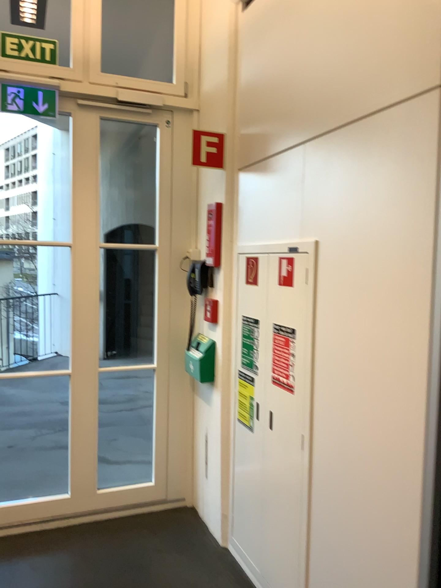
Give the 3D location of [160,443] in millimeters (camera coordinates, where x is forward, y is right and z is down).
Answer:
(3217, -386, 1023)

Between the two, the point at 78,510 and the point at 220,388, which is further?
the point at 78,510

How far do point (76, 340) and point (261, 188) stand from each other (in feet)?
4.81

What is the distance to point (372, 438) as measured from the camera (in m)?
1.63

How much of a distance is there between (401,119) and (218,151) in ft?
4.34

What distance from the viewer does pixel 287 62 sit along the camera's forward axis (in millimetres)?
2164

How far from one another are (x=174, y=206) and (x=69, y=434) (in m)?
1.58

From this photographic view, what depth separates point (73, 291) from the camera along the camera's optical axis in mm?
2961

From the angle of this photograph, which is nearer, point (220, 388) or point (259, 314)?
point (259, 314)

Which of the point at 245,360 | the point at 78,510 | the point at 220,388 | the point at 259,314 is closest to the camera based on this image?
the point at 259,314

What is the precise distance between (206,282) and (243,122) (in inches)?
37.9

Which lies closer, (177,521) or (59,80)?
(59,80)

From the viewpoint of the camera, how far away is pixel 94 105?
2939mm

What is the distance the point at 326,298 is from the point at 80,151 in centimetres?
183

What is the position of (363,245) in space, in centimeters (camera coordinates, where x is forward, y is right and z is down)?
(168, 49, -14)

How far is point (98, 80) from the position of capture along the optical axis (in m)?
2.94

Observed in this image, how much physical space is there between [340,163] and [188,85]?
5.67 feet

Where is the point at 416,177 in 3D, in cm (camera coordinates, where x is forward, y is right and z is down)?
(144, 58, -33)

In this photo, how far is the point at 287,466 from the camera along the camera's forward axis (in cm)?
214

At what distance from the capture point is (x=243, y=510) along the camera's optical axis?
2.58 meters

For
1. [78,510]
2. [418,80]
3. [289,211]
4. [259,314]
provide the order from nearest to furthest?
[418,80] < [289,211] < [259,314] < [78,510]

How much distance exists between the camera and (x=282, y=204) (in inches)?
86.7

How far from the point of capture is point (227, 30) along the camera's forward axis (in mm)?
2682
